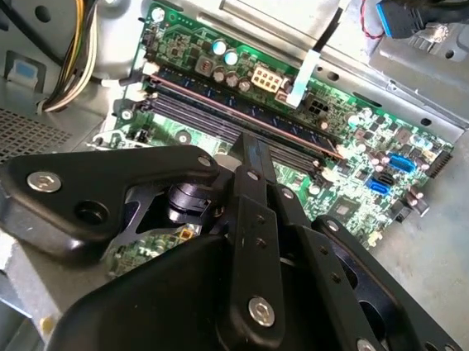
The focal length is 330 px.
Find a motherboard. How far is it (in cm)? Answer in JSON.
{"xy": [356, 165], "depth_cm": 26.0}
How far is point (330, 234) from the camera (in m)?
0.11
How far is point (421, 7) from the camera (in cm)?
16.1
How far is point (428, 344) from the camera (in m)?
0.08
